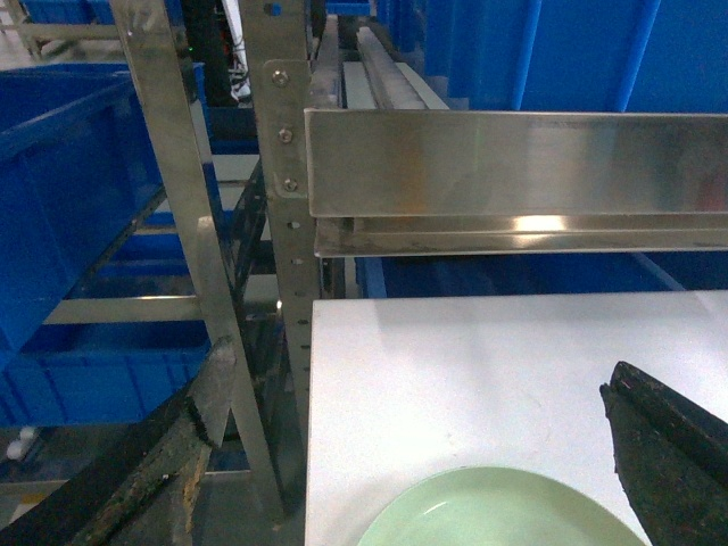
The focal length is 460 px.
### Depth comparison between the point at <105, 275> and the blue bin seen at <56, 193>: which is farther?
The point at <105, 275> sits farther back.

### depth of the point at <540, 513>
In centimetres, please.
That's 26.5 centimetres.

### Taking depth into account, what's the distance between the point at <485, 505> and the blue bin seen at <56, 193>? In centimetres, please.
47.8 centimetres or so.

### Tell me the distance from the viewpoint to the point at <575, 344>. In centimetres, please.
I'd estimate 38.3 centimetres.

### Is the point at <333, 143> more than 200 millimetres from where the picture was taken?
Yes.

